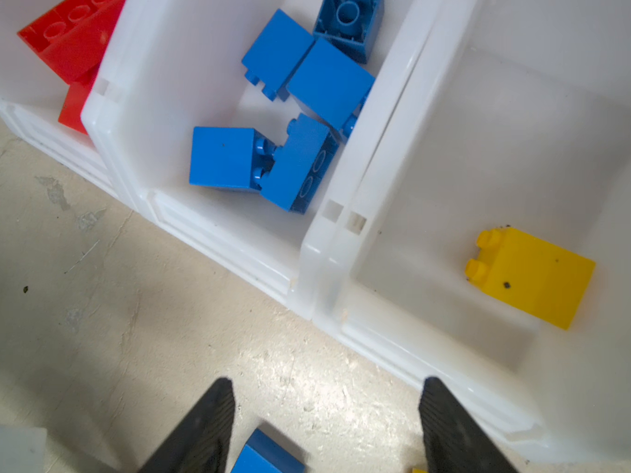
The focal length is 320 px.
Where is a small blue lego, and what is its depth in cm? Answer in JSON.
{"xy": [281, 46], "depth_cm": 19.2}
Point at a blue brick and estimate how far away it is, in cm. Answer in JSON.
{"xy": [303, 158], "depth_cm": 16.9}
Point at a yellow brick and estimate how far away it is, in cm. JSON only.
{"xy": [532, 274], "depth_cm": 14.3}
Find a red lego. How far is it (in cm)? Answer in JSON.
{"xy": [68, 36], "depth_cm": 17.0}
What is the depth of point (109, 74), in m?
0.143
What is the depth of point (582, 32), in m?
0.136
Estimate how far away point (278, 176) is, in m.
0.172
